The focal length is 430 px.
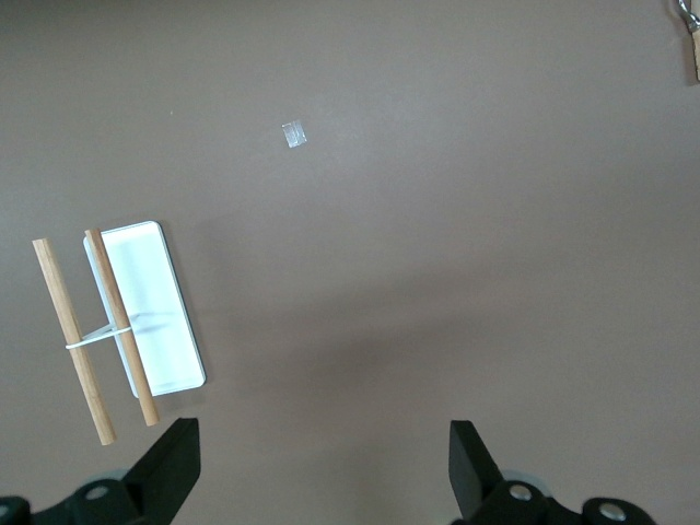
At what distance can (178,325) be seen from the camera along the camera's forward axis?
581mm

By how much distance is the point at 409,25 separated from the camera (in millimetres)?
526

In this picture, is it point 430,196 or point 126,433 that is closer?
point 430,196

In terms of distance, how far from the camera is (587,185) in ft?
1.814

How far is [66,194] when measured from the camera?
22.21 inches

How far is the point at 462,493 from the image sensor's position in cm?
13.1

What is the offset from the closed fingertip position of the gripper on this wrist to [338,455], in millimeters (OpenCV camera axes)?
(-11, 213, 453)

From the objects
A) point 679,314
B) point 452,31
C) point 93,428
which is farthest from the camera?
point 93,428

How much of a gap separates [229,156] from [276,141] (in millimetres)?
65

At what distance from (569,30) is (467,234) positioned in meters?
0.282

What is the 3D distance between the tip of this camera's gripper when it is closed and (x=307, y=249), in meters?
0.419

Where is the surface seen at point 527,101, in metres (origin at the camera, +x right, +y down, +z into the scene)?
(0.223, -0.212, 0.538)

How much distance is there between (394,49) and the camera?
0.531m

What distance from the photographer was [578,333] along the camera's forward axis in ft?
1.914

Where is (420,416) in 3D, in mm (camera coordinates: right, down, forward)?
(96, 213, 605)

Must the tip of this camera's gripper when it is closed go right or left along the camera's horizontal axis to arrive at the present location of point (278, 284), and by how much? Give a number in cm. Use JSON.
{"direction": "left", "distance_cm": 9.2}

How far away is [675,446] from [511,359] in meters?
0.277

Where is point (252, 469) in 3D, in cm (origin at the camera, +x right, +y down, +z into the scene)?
(-15.0, 29.9, 62.3)

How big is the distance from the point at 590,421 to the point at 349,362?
14.02 inches

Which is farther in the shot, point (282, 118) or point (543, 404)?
point (543, 404)

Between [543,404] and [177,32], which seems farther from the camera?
[543,404]

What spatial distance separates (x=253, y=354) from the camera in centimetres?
59.5

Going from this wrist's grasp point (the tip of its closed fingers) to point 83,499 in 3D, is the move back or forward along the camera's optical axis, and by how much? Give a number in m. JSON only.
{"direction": "back", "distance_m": 0.064}

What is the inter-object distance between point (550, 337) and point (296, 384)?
14.19 inches

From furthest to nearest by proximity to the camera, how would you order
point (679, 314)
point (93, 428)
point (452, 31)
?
point (93, 428) → point (679, 314) → point (452, 31)

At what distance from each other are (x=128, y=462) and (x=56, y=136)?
1.546 feet

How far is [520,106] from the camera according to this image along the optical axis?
53.9cm
